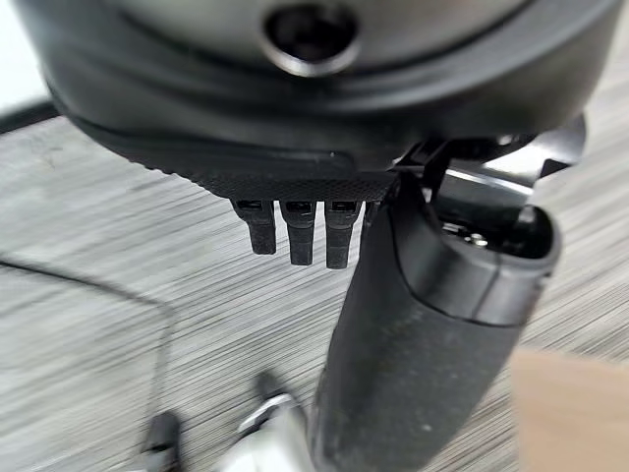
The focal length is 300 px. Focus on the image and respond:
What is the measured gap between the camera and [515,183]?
0.057m

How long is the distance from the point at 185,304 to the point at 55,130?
421 mm

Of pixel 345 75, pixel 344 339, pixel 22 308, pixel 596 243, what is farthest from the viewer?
pixel 596 243

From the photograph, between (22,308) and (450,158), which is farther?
(22,308)

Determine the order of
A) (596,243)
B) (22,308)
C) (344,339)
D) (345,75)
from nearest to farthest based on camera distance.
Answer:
(345,75)
(344,339)
(22,308)
(596,243)

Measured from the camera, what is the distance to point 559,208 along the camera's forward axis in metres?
0.715

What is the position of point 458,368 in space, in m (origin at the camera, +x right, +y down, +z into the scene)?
(0.027, 0.025, 0.062)

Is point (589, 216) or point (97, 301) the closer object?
point (97, 301)

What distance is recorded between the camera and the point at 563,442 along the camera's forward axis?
463 mm

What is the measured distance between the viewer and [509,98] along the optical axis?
0.046m

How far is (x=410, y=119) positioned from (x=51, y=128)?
786mm

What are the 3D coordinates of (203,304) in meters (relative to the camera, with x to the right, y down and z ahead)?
(-0.239, 0.108, 0.573)

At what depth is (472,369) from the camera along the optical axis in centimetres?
6.3

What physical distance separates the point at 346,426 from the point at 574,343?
0.834 meters

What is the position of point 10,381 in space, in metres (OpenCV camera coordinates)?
(-0.556, 0.232, 0.509)

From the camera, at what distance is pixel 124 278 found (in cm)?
55.8

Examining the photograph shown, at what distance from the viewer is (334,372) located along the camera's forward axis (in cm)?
8.1

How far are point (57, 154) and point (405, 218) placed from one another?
0.757 m

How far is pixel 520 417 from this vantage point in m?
0.554

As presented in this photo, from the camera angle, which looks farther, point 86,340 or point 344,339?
point 86,340

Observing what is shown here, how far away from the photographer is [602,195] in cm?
74.1

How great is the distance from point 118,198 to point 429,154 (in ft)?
2.205

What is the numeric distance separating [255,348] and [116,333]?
9.81 inches
